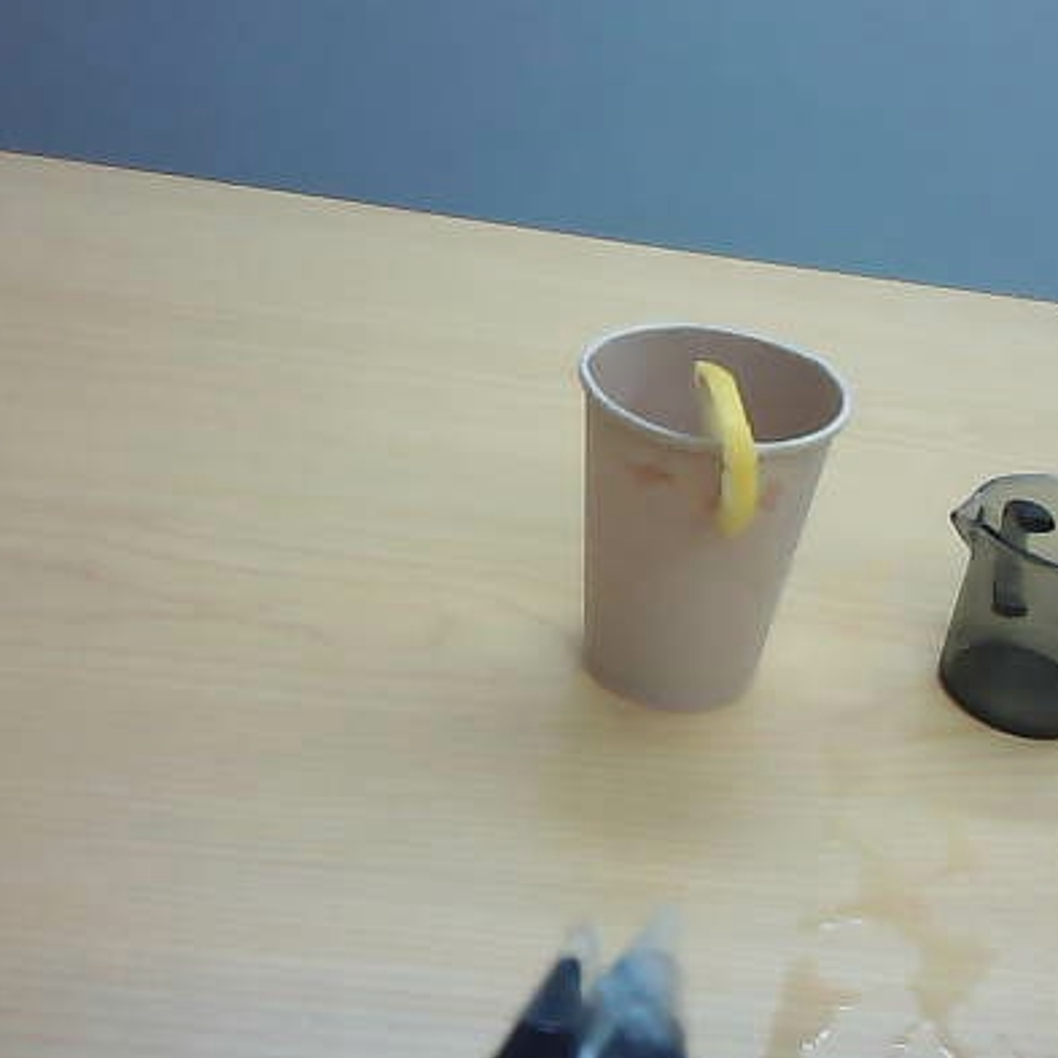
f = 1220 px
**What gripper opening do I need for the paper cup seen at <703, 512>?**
5.9 centimetres

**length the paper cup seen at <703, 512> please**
11.1 centimetres

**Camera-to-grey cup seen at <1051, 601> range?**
33.9 centimetres

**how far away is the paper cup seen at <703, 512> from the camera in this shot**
30.3 centimetres

